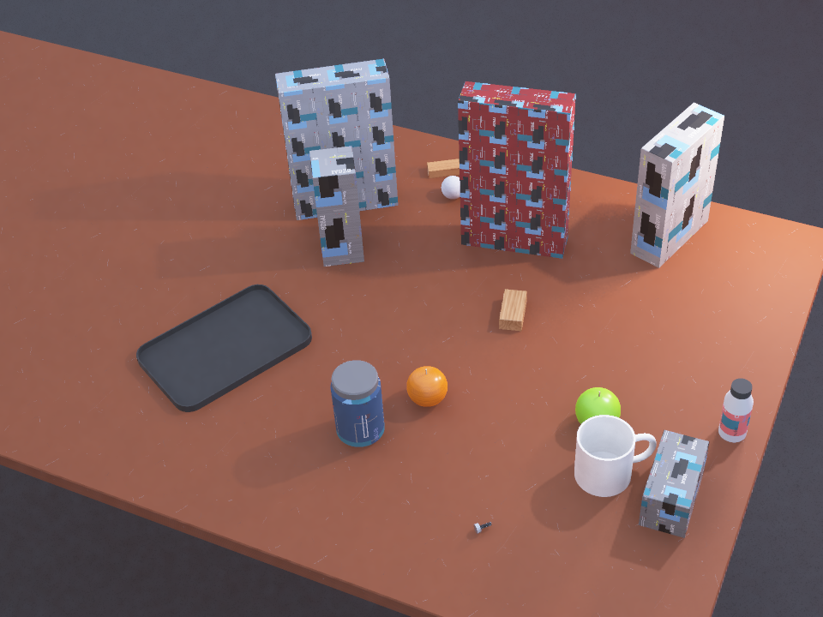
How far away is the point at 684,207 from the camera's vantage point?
86.54 inches

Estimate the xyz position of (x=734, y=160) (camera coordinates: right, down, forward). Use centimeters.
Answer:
(92.8, -42.5, 373.7)

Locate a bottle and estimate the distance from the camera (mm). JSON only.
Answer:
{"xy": [736, 411], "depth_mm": 1914}

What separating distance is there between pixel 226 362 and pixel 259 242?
29.5 cm

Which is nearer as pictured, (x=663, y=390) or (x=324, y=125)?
(x=663, y=390)

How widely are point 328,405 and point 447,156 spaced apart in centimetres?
64.5

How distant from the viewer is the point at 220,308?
221.1cm

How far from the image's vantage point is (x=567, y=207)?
220.8 centimetres

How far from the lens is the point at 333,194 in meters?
2.161

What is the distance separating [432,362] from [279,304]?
29.4 cm

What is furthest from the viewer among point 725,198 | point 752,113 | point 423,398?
point 752,113

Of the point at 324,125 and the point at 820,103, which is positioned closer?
the point at 324,125

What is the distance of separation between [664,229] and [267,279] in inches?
26.91

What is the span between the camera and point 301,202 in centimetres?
233.6

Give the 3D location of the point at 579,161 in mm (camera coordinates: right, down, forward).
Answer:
(485, -426, 3765)

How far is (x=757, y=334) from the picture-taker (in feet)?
6.946

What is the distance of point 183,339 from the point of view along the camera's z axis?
85.13 inches

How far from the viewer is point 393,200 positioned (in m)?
2.371
